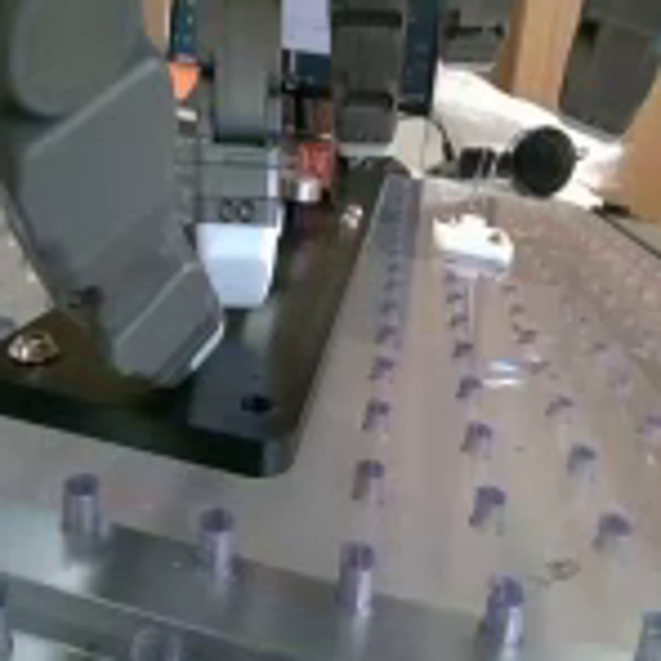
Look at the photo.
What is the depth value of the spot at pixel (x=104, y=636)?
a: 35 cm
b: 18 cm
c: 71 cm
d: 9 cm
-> d
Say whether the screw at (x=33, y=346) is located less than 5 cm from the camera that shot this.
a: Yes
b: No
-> b
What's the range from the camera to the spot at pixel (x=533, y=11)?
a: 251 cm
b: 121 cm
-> a
